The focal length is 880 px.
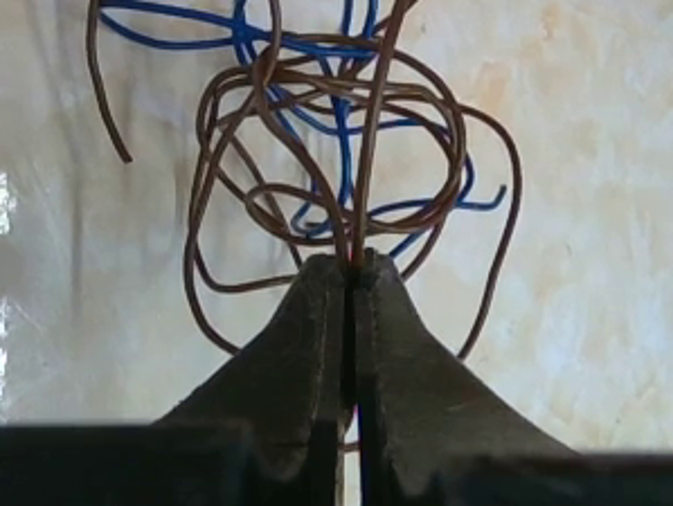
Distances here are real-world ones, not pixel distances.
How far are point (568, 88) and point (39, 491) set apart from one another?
31.0 centimetres

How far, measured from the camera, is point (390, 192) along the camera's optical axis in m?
0.25

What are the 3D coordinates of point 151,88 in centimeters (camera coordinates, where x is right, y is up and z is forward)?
(-4.1, 3.7, 19.4)

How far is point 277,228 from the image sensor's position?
217mm

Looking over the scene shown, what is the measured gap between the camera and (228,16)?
20.8 cm

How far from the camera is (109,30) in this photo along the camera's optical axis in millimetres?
185

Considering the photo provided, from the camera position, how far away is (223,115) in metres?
0.21

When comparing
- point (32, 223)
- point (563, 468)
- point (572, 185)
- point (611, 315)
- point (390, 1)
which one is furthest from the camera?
point (611, 315)

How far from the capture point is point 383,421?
81mm

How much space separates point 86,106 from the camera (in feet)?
0.60

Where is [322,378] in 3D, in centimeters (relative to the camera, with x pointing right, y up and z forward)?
(-0.1, -1.3, 9.3)

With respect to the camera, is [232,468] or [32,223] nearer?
[232,468]

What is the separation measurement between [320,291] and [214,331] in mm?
92

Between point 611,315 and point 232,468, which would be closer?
point 232,468

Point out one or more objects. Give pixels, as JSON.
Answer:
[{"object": "tangled cables", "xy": [313, 122]}]

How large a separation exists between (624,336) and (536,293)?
7.0 cm

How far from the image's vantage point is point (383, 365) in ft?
0.32

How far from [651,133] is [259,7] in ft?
0.72
